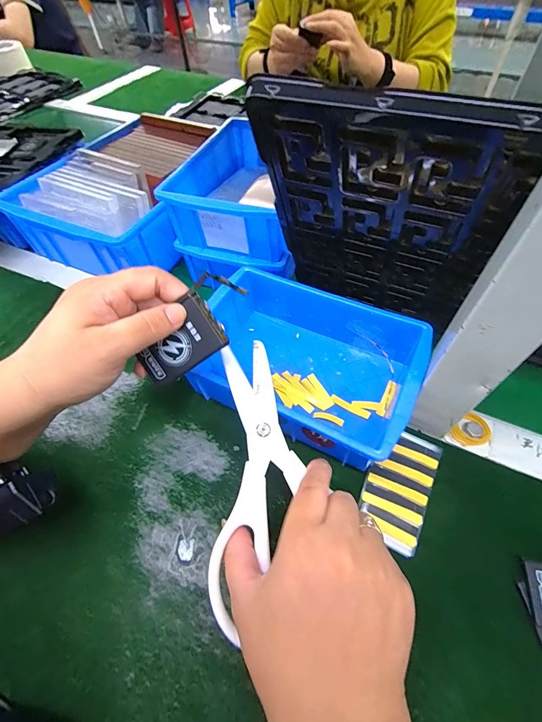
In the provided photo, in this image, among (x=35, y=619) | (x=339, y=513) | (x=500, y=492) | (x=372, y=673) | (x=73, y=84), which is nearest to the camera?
(x=372, y=673)

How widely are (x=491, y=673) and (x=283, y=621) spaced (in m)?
0.166

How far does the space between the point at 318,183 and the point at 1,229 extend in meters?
0.444

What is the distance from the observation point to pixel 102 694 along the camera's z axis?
0.209 metres

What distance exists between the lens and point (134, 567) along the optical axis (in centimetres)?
24.9

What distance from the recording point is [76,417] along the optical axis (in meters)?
0.325

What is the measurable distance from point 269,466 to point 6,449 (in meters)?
0.171

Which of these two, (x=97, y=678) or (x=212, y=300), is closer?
(x=97, y=678)

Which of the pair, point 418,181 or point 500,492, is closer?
point 418,181

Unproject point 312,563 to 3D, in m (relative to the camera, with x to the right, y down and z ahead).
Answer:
(0.020, 0.097, 0.155)

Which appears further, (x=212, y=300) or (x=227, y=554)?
(x=212, y=300)

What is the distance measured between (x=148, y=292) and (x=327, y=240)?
0.541 ft

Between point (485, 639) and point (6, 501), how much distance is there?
12.81 inches

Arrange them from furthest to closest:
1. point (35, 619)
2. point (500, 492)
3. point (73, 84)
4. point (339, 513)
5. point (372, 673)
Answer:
point (73, 84), point (500, 492), point (35, 619), point (339, 513), point (372, 673)

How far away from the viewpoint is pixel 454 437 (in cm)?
28.8

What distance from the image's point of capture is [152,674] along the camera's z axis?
0.213 metres

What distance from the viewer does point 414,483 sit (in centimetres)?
26.7

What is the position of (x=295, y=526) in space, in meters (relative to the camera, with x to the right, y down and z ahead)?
(0.013, 0.086, 0.170)

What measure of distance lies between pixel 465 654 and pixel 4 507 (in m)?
0.312

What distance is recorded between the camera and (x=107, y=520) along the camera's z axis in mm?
269

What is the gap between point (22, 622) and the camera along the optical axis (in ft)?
0.764

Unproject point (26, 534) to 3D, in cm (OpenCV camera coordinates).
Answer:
(-19.3, 13.8, 26.7)

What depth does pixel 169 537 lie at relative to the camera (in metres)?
0.259
